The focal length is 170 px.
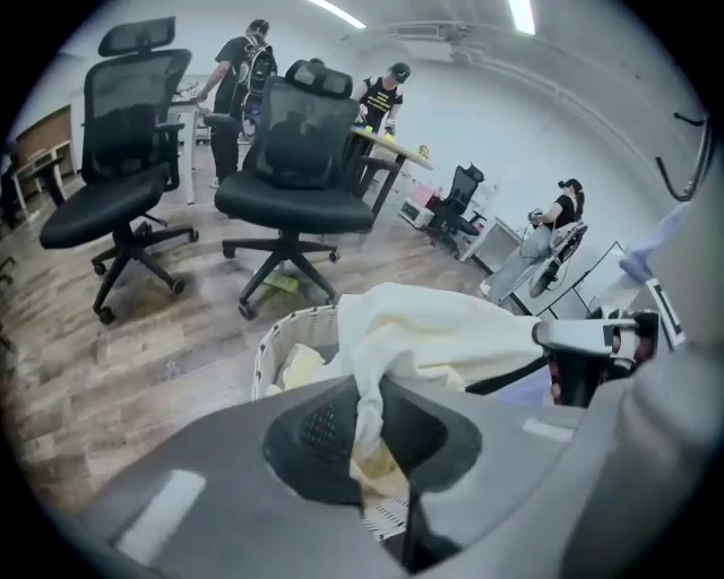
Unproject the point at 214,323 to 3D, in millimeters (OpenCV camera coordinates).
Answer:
(-577, 124, 533)

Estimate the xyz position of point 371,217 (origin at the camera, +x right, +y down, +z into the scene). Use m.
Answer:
(0.028, -0.254, 0.552)

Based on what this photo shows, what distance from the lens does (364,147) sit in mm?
1070

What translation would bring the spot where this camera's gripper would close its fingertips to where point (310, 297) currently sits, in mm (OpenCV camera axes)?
(-265, -25, 701)

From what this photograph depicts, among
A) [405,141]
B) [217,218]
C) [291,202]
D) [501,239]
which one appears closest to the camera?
[291,202]

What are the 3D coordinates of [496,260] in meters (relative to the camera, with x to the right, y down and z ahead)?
(2.041, -0.486, 2.217)

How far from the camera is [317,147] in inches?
26.60

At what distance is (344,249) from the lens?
1203 millimetres

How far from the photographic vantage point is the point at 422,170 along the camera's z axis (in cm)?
247.5

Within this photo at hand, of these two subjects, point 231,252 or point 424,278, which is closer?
point 231,252

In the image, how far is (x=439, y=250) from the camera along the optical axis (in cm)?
199.6

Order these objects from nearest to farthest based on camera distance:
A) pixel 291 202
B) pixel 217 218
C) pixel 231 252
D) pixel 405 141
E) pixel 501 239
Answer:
1. pixel 291 202
2. pixel 231 252
3. pixel 217 218
4. pixel 501 239
5. pixel 405 141

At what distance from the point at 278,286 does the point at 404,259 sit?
106.9 centimetres

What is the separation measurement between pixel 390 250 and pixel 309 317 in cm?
126.7

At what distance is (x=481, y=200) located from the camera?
1.941 meters

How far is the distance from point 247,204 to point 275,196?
0.279 ft

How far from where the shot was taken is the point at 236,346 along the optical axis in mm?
526

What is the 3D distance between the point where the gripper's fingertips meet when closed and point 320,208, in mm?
481

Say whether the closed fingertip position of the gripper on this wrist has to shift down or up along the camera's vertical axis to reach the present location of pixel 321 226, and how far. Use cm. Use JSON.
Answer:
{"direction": "up", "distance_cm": 24.6}

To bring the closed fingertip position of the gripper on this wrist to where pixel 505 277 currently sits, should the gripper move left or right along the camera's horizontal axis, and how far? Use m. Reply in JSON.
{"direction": "right", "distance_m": 1.505}

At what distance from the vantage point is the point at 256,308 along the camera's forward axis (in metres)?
0.656

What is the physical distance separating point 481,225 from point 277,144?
2.502 metres

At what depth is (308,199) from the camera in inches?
18.70

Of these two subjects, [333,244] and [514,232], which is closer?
[333,244]

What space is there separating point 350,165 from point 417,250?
3.413 ft

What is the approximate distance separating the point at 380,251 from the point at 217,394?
1.335 meters

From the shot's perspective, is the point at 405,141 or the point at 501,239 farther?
the point at 405,141
